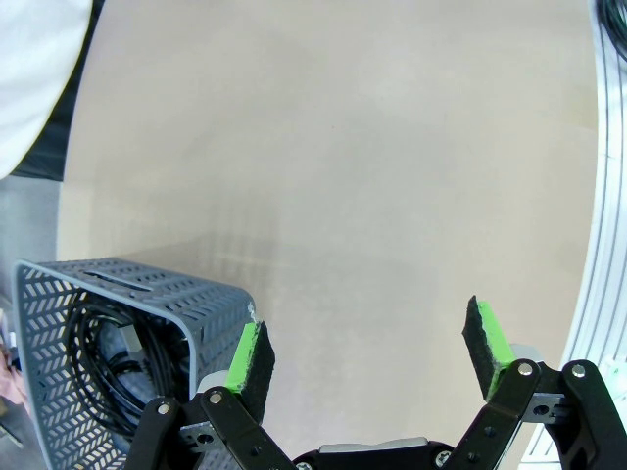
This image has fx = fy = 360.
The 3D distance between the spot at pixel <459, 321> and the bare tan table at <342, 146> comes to 19 cm.
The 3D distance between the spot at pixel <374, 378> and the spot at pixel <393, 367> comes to 2 cm.
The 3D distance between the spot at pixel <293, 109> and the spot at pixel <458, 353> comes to 27 cm.
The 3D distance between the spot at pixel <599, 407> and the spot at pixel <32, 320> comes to 42 cm.
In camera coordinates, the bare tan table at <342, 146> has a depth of 30 cm.
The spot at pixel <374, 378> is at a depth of 31 cm.
